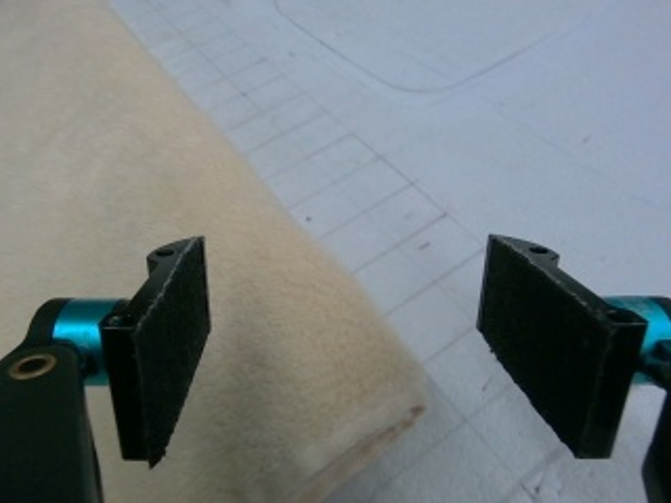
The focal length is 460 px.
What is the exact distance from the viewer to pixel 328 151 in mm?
195

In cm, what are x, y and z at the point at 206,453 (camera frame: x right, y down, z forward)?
(-3.0, 4.7, 10.2)

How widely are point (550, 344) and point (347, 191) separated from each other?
0.11 metres

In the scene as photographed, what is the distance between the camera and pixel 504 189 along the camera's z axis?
17.9cm

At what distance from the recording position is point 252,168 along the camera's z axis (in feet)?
0.62

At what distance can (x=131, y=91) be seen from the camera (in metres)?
0.22

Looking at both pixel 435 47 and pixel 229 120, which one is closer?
pixel 229 120

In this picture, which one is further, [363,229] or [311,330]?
[363,229]

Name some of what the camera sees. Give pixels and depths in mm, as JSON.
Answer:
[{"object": "towel", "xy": [45, 210], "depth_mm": 182}]

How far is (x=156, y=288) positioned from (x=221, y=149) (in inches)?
5.14

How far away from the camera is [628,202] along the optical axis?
0.568 ft

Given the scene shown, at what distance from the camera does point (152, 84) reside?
8.89 inches

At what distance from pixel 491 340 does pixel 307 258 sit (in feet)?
0.23

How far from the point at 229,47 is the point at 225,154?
90 mm

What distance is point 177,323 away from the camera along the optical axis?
0.267 feet

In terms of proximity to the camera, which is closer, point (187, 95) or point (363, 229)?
point (363, 229)

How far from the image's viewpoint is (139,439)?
2.60 inches

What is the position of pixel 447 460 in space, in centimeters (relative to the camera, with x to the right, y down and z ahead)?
(3.0, 5.6, 12.4)
